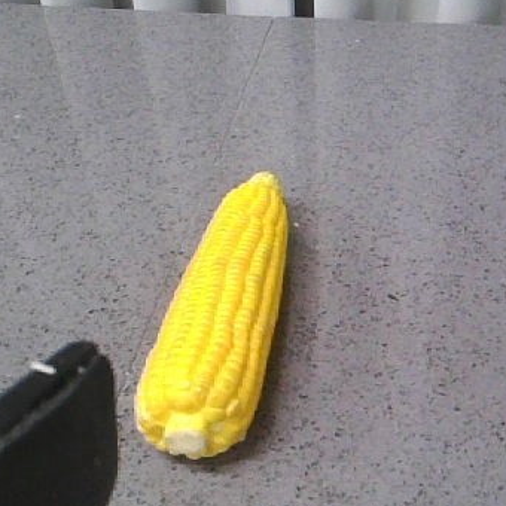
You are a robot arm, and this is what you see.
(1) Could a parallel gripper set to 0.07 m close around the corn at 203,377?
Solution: Yes
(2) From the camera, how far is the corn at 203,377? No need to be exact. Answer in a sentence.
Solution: From the lens, the corn at 203,377 is about 29 cm away.
